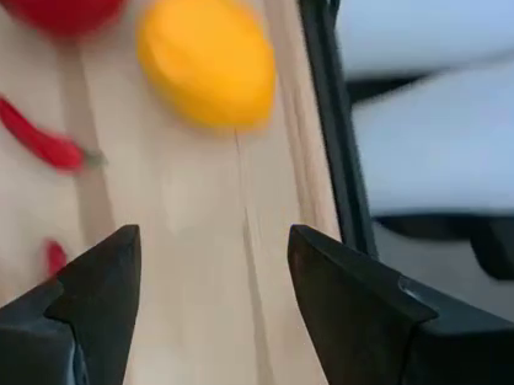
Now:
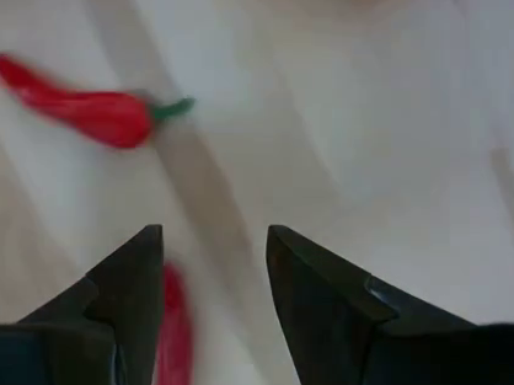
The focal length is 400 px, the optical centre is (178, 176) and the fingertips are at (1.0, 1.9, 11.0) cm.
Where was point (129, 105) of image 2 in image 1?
[69, 146]
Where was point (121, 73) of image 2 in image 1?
[68, 128]
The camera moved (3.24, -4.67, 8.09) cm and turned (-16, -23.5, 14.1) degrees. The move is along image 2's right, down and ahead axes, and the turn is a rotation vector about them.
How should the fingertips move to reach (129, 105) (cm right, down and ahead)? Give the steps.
In image 1: (69, 146)
Lens distortion: small
Corrected for the turn = (69, 146) rotated by (16, 23.5, -14.1) degrees = (216, 39)
Disparity in x = 216 - 129 = 87 px
Pixels from centre = 216 - 178 = 38 px
Depth = (focal length * move right - pixels from centre * move ahead) / disparity = (400 * 3.24 - 38 * 8.09) / 87 = (1296 - 307.42) / 87 = 988.58 / 87 = 11.4 cm
Right of the camera = (x - centre x) * depth / focal length = (129 - 178) * 11.4 / 400 = -1.4 cm
Down from the camera = (y - centre y) * depth / focal length = (105 - 176) * 11.4 / 400 = -2.0 cm
From the fingertips = (right, down, depth) - fingertips = (-1.4, -2.0, 11.4) - (1.0, 1.9, 11.0) = (-2.4, -3.9, 0.4) cm
Between the fingers? no
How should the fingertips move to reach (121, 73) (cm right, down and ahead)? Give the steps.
In image 1: (68, 128)
Lens distortion: small
Corrected for the turn = (68, 128) rotated by (16, 23.5, -14.1) degrees = (210, 20)
Disparity in x = 210 - 121 = 89 px
Pixels from centre = 210 - 178 = 32 px
Depth = (focal length * move right - pixels from centre * move ahead) / disparity = (400 * 3.24 - 32 * 8.09) / 89 = (1296 - 258.88) / 89 = 1037.12 / 89 = 11.7 cm
Right of the camera = (x - centre x) * depth / focal length = (121 - 178) * 11.7 / 400 = -1.7 cm
Down from the camera = (y - centre y) * depth / focal length = (73 - 176) * 11.7 / 400 = -3.0 cm
From the fingertips = (right, down, depth) - fingertips = (-1.7, -3.0, 11.7) - (1.0, 1.9, 11.0) = (-2.7, -4.9, 0.7) cm
Between the fingers? no
